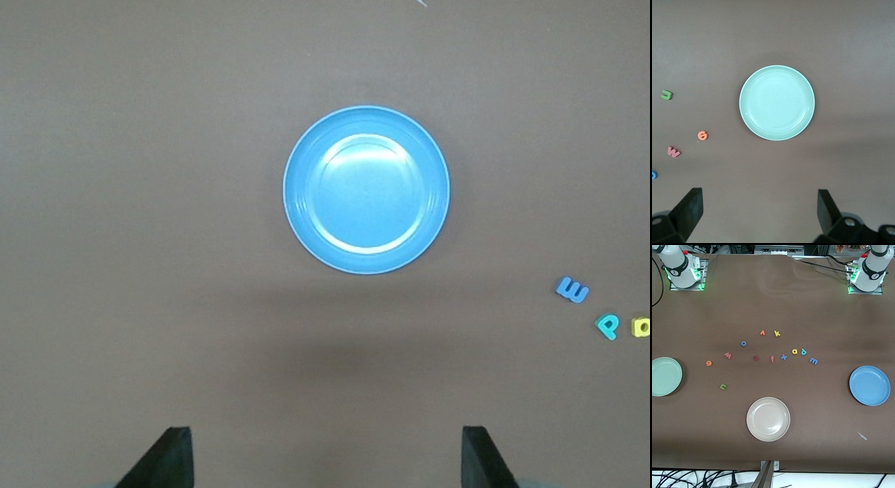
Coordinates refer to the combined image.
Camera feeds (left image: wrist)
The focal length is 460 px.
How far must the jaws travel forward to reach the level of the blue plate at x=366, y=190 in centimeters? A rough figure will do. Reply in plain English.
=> Roughly 40 centimetres.
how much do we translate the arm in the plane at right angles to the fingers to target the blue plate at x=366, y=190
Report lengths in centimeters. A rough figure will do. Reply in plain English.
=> Move 2 centimetres to the right and 12 centimetres up.
